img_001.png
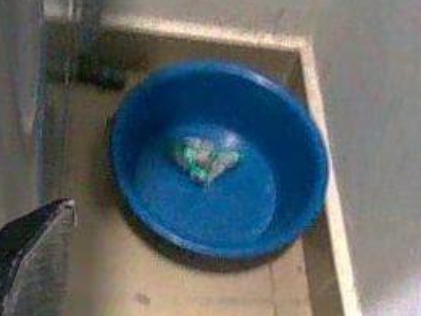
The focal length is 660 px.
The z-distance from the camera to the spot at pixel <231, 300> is 78.3 cm.
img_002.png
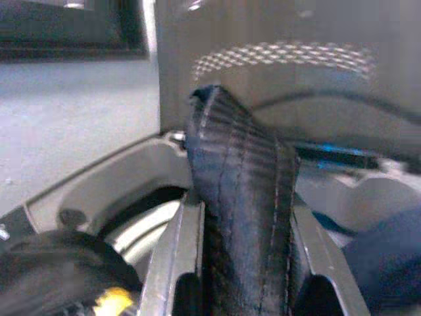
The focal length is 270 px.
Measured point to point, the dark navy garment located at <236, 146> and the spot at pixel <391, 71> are 30.7 cm apart.
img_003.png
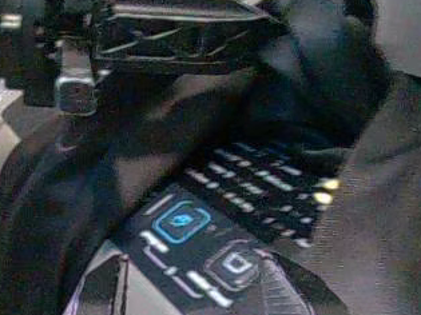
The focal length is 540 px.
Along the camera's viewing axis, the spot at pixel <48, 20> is 16.8 cm out.
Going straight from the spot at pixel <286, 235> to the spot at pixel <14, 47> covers 10.5 cm.
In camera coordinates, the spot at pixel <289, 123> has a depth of 20.1 cm.
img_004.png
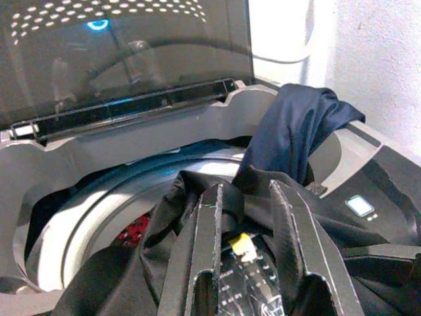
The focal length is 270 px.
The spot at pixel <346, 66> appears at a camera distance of 70.2 cm.
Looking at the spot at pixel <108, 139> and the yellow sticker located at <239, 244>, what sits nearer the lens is the yellow sticker located at <239, 244>.
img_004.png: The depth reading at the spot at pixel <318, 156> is 33.9 cm.
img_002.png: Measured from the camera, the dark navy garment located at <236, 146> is 8.6 cm away.
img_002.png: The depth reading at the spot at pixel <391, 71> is 30.0 cm.
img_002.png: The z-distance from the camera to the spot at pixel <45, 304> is 18.7 cm.
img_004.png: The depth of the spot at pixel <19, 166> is 35.3 cm.
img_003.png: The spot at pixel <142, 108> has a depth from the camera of 21.6 cm.
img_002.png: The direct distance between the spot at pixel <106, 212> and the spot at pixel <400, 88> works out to 42.6 cm.
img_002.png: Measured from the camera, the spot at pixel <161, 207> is 50.0 cm away.
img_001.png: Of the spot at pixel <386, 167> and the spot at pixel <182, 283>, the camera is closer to the spot at pixel <386, 167>.
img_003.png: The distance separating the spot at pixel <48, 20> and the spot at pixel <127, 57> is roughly 2.8 cm.
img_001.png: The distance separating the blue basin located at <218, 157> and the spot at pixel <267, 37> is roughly 18.2 cm.
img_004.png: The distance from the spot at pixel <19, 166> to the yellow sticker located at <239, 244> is 32.0 cm.
